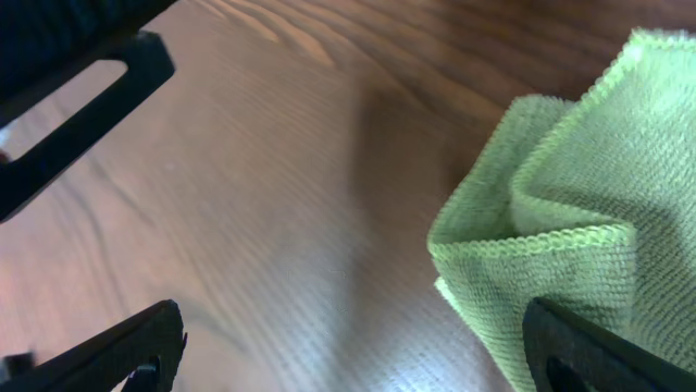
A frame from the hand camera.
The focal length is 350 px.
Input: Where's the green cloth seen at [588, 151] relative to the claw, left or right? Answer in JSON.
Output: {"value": "right"}
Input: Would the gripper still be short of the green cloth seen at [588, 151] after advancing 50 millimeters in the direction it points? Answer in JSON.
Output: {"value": false}
